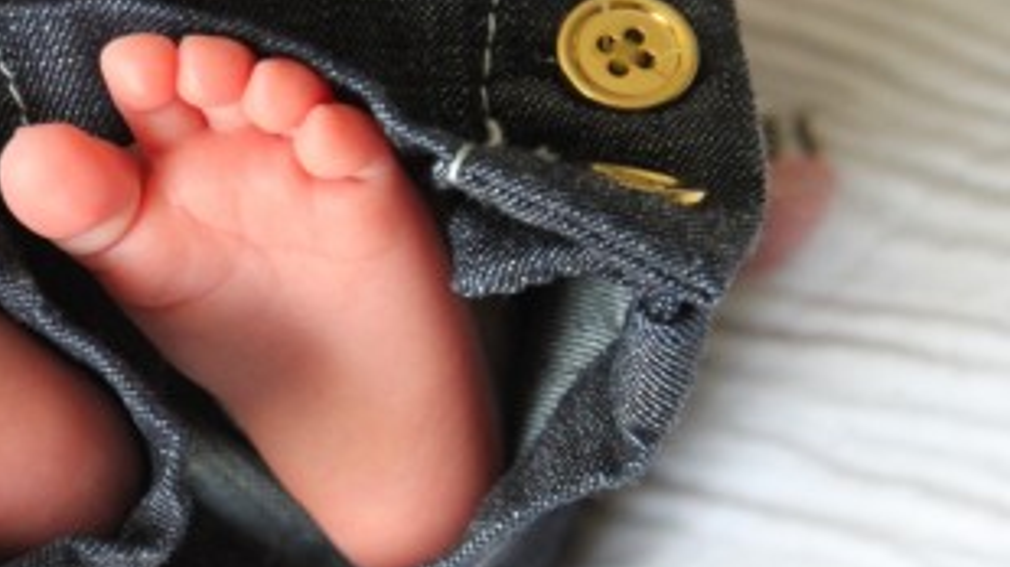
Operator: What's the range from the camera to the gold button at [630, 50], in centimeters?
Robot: 32.5
